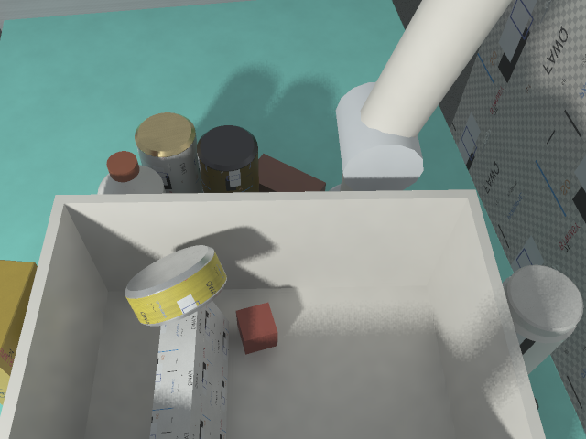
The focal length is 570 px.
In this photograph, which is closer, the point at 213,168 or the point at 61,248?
the point at 61,248

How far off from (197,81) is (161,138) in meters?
0.258

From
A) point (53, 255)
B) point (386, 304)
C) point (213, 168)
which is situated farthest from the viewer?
point (386, 304)

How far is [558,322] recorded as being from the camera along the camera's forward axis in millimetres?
490

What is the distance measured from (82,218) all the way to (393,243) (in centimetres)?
30.1

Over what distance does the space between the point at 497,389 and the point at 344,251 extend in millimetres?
199

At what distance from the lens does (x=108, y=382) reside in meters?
0.580

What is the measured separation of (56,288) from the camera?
0.480 m

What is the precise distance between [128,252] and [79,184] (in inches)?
8.05

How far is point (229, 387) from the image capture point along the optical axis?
0.581 meters

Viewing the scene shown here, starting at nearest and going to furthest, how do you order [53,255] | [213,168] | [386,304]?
[53,255] < [213,168] < [386,304]

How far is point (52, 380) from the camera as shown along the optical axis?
1.539 feet

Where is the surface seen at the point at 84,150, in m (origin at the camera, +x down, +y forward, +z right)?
(-0.093, 0.761, -0.279)

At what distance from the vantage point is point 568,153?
0.917 m

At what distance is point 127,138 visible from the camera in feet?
2.543

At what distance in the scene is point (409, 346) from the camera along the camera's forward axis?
2.013ft

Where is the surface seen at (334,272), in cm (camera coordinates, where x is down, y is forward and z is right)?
(5.7, 62.2, 4.5)

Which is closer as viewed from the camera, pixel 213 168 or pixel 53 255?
pixel 53 255

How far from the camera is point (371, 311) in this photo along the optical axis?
0.635m

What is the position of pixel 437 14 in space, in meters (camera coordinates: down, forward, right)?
(-0.156, 0.434, 0.109)

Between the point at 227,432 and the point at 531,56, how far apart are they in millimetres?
804

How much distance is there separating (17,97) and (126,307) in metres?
0.392
